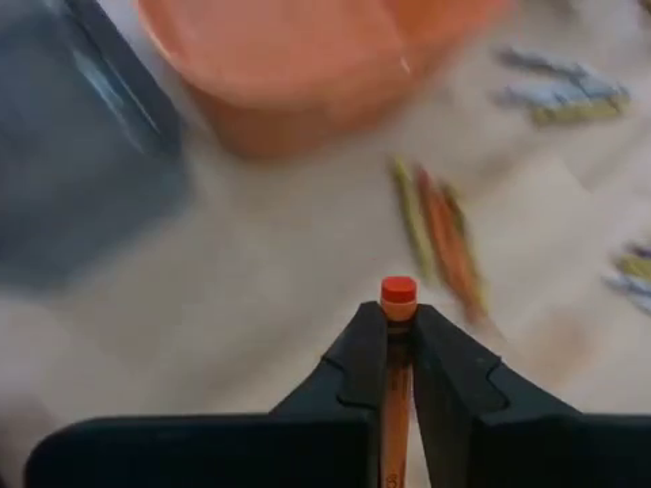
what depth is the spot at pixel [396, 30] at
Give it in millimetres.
325mm, roughly.

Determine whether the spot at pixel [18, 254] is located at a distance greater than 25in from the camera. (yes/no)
No.

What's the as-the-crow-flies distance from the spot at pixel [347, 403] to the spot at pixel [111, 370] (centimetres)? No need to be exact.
Roughly 25cm.

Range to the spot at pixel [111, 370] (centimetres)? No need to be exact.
27cm.

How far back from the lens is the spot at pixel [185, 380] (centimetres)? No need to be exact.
Close to 27cm.

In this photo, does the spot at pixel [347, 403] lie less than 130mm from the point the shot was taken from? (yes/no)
Yes.

